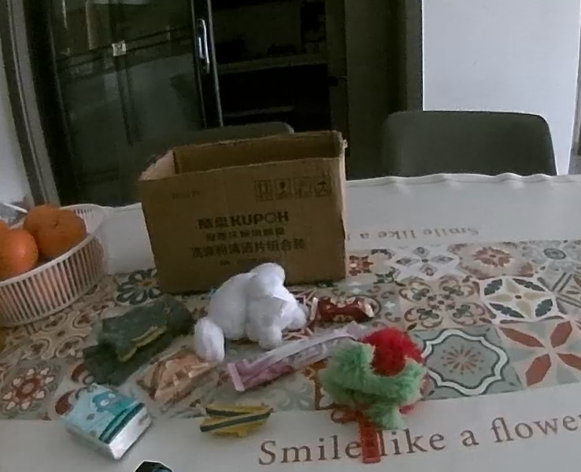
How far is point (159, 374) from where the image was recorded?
418 mm

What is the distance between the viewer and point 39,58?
1714 millimetres

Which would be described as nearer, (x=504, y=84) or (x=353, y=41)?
(x=504, y=84)

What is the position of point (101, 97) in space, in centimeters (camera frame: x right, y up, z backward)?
(-76.3, 57.3, -179.4)

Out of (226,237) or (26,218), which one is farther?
(26,218)

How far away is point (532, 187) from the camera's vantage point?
31.99 inches

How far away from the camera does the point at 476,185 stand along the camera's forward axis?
83.3cm

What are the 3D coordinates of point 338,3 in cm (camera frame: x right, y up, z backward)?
(14.4, 88.9, -168.9)

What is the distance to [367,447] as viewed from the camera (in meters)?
0.339

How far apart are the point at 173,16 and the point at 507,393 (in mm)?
1724

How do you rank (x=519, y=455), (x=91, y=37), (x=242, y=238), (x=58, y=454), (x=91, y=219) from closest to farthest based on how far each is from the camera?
(x=519, y=455)
(x=58, y=454)
(x=242, y=238)
(x=91, y=219)
(x=91, y=37)

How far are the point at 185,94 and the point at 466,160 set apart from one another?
1200mm

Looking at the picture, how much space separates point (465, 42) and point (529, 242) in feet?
3.827

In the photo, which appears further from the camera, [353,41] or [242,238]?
[353,41]

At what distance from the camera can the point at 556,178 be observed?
2.791 ft

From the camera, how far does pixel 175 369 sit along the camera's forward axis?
0.411 meters

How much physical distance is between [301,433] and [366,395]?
0.063 m

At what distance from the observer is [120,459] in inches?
14.23

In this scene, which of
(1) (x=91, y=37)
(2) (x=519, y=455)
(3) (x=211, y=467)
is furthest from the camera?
(1) (x=91, y=37)

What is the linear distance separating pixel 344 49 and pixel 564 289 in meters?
1.485

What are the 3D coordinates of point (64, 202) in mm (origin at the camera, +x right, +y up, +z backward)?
(-997, 181, -1982)

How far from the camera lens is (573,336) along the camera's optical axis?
1.387ft

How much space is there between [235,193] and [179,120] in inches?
55.30
